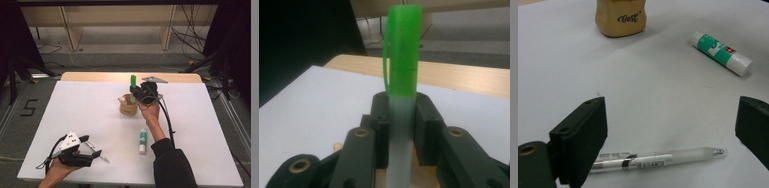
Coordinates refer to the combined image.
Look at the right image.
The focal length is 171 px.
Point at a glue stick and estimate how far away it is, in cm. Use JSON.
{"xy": [721, 53], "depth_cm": 24.4}
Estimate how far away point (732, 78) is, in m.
0.240
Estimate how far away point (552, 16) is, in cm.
31.0
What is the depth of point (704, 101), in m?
0.206
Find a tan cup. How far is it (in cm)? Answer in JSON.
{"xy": [621, 18], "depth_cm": 25.5}
